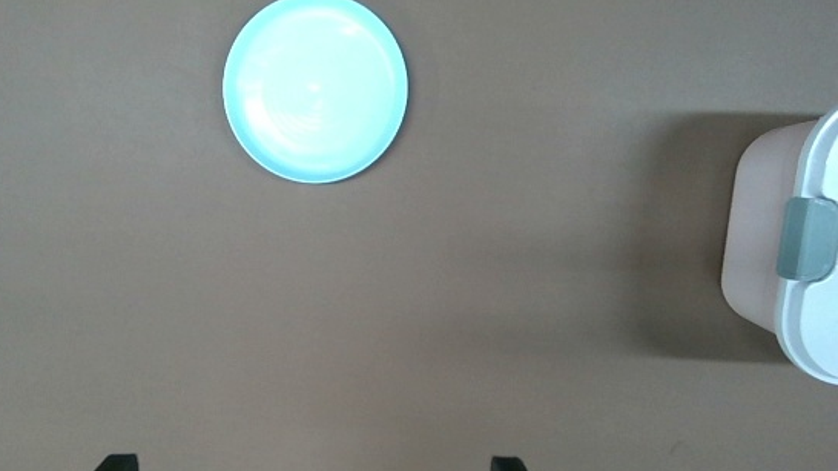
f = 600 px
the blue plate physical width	186 mm
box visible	YES
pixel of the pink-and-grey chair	not visible
